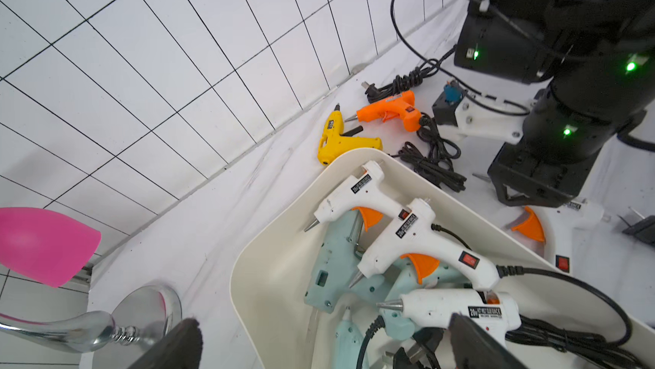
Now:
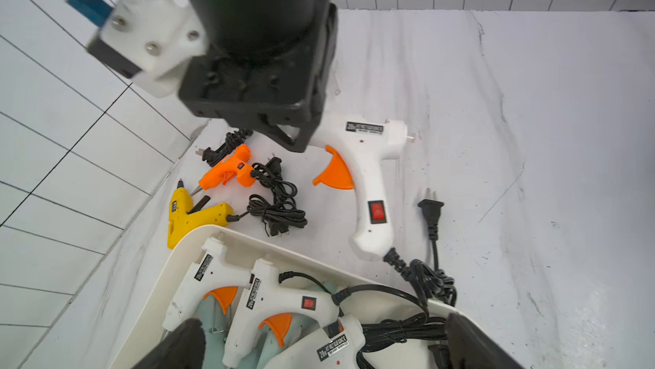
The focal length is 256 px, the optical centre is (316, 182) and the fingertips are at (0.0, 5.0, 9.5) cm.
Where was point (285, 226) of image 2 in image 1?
[438, 183]
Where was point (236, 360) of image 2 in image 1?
[371, 272]
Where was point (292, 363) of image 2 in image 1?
[441, 303]
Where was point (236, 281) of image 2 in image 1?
[385, 209]
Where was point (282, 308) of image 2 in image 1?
[435, 251]
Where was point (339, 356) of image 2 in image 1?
[489, 324]
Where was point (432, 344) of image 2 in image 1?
out of view
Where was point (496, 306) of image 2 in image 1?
out of view
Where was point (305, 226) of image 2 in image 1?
[461, 191]
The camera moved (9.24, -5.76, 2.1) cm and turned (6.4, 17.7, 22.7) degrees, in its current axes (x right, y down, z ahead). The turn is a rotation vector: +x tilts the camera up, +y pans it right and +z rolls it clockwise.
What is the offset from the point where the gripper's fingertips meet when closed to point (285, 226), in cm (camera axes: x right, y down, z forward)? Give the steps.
Match in image 1: (438, 183)
Lens distortion: small
Corrected for the turn = (438, 183) rotated by (-6.4, -17.7, -22.7) degrees = (350, 181)
Parallax in x = 350 - 285 = 65 px
Pixels from centre = 350 - 316 = 34 px
Depth = (focal length · move right - pixels from centre · move ahead) / parallax = (256 · 9.24 - 34 · 2.1) / 65 = (2365.44 - 71.4) / 65 = 2294.04 / 65 = 35.3 cm
Right of the camera ≈ -4.2 cm
Down from the camera ≈ 5.8 cm
Offset = (right, down, depth) - fingertips = (-4.2, 5.8, 35.3) - (0.0, 5.0, 9.5) = (-4.2, 0.8, 25.8) cm
Is that point where the fingertips would close? no
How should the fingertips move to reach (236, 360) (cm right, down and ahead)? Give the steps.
Match in image 1: (371, 272)
Lens distortion: small
Corrected for the turn = (371, 272) rotated by (-6.4, -17.7, -22.7) degrees = (330, 287)
Parallax in x = 330 - 236 = 94 px
Pixels from centre = 330 - 316 = 14 px
Depth = (focal length · move right - pixels from centre · move ahead) / parallax = (256 · 9.24 - 14 · 2.1) / 94 = (2365.44 - 29.4) / 94 = 2336.04 / 94 = 24.9 cm
Right of the camera ≈ -7.8 cm
Down from the camera ≈ 16.3 cm
Offset = (right, down, depth) - fingertips = (-7.8, 16.3, 24.9) - (0.0, 5.0, 9.5) = (-7.8, 11.3, 15.4) cm
Is that point where the fingertips would close? no
